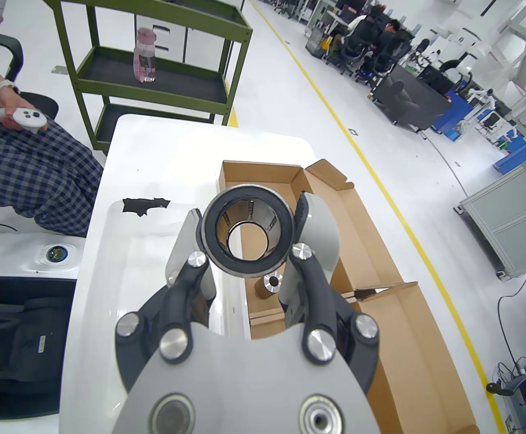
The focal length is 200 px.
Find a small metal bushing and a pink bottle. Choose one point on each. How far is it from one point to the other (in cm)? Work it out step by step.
Small metal bushing: at (269, 285), depth ~ 33.6 cm
Pink bottle: at (145, 45), depth ~ 84.5 cm
Gap in the image plane ~ 101.5 cm
Depth gap = 84.5 - 33.6 = 50.9 cm
Total distance = sqrt(gap in the image plane**2 + depth gap**2) = sqrt(101.5**2 + 50.9**2) = 113.5 cm
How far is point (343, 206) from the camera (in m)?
0.594
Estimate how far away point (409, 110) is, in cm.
276.7
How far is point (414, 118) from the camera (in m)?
2.875
